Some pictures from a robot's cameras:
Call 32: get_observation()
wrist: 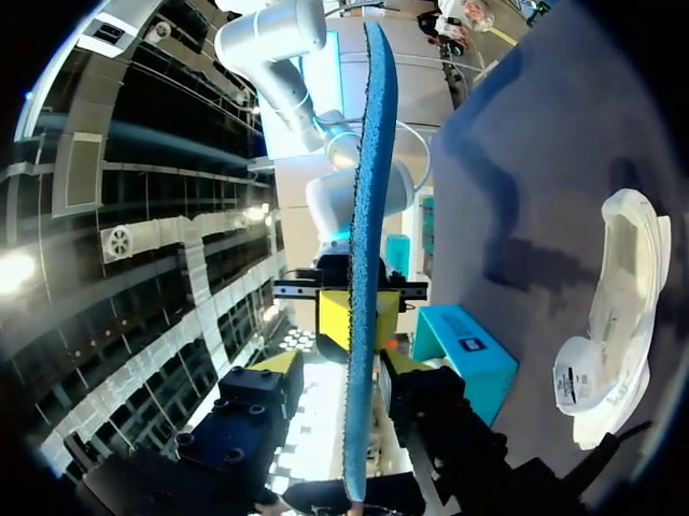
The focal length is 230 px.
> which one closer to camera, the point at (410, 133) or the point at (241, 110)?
The point at (410, 133)
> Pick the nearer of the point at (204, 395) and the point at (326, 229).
The point at (326, 229)
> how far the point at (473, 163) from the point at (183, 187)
19 ft
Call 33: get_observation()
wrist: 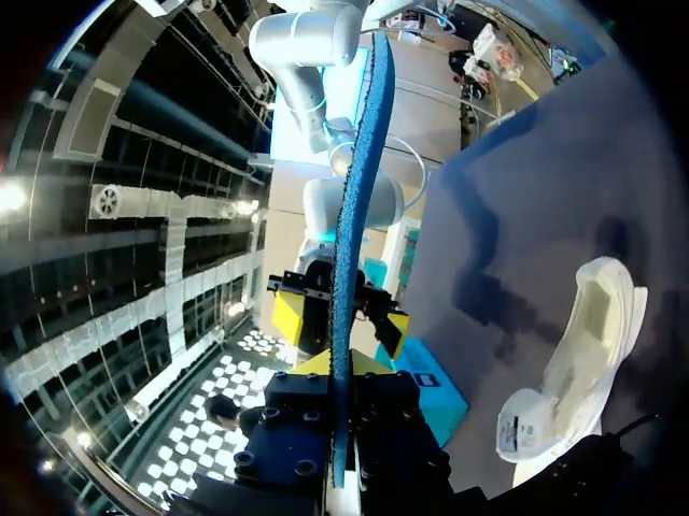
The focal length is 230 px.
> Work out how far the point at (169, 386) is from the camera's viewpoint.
11 ft
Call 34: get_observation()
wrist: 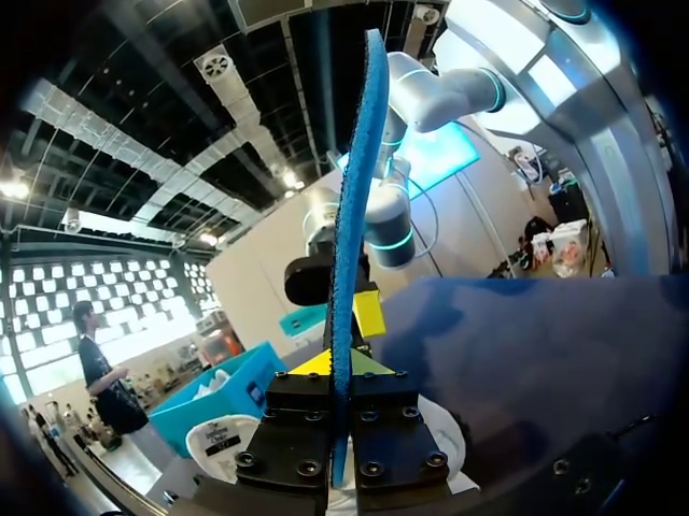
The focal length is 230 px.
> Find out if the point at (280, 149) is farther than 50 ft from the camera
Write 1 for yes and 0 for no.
0
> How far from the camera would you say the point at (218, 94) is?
11 ft
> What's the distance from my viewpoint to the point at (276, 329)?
8 ft
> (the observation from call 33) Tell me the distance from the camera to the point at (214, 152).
16 ft
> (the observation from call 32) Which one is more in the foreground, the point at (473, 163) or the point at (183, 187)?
The point at (473, 163)
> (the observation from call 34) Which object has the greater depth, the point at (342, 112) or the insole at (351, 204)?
The point at (342, 112)
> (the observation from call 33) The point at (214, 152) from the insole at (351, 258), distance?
21 ft
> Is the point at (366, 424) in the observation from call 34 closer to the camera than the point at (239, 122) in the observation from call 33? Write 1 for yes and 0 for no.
1
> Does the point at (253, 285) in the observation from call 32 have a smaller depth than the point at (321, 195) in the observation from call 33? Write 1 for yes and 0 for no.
0
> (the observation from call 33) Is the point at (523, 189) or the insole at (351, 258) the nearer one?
The insole at (351, 258)
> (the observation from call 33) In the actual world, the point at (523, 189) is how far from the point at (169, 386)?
20 ft
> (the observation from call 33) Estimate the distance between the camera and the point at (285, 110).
5 ft
